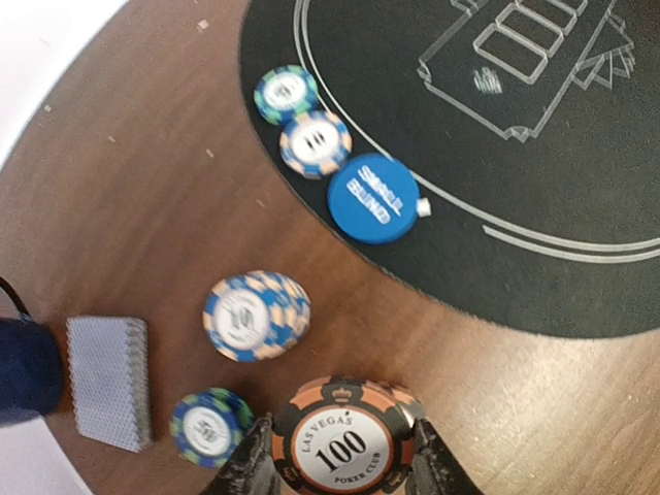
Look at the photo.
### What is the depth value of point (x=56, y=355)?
20.6 centimetres

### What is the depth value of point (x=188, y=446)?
15.5 centimetres

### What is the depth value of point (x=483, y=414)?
16.1 centimetres

